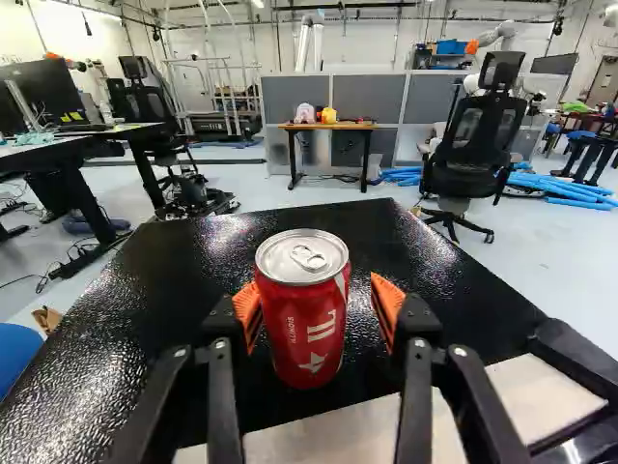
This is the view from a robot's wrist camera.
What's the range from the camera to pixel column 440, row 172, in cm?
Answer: It's roughly 165.0cm from the lens.
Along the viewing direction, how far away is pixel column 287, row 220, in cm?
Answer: 39.1cm from the camera.
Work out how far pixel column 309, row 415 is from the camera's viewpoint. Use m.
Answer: 0.156m, roughly.
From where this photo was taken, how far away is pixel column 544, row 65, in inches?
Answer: Maybe 225.0in.
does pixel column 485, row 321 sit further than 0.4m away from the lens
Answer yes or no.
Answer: No.
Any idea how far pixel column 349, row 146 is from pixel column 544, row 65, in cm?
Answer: They're about 696.3cm apart.
